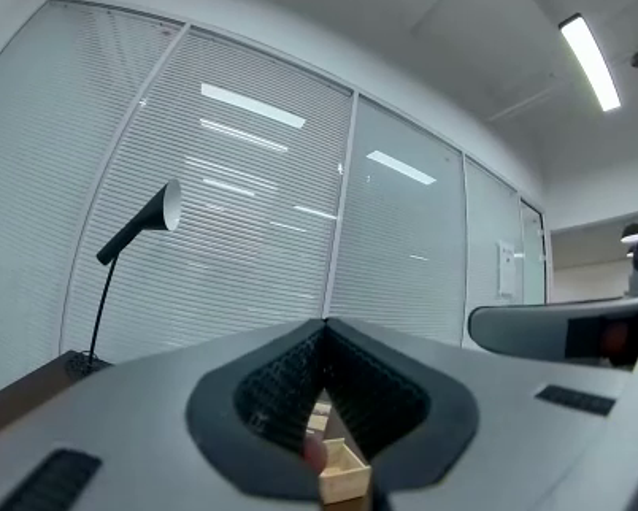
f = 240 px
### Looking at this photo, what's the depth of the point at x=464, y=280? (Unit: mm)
1596 mm

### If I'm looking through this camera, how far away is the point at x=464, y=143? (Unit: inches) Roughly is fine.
69 in

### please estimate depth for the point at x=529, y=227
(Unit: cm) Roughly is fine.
227 cm

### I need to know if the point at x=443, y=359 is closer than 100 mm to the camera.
yes

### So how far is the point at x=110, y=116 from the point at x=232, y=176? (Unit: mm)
644 mm

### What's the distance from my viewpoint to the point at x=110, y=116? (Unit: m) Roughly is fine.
0.74 m

